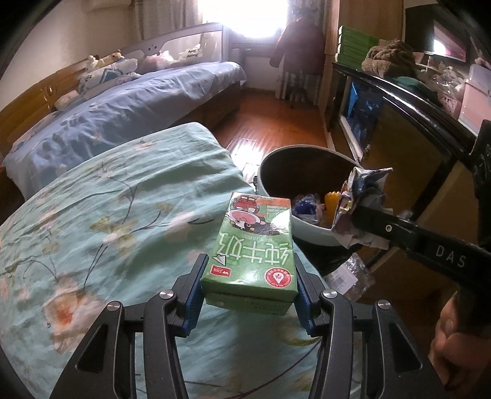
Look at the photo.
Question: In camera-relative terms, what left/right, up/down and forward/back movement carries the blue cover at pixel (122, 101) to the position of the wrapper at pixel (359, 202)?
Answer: right by 20.8 inches; down by 14.9 inches; back by 13.5 inches

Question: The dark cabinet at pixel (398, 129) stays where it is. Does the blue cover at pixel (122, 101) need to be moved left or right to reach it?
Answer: right

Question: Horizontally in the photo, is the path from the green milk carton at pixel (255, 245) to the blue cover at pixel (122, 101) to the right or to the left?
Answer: left

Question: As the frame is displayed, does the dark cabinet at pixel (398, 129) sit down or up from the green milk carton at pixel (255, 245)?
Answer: up

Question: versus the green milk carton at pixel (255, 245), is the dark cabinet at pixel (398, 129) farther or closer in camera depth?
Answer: farther

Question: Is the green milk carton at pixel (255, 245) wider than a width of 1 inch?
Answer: yes

